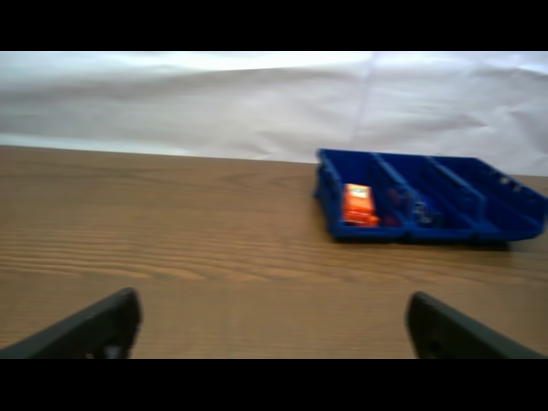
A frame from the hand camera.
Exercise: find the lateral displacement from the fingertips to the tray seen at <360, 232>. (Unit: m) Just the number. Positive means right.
0.107
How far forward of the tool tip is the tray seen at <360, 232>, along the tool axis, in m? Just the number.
0.254
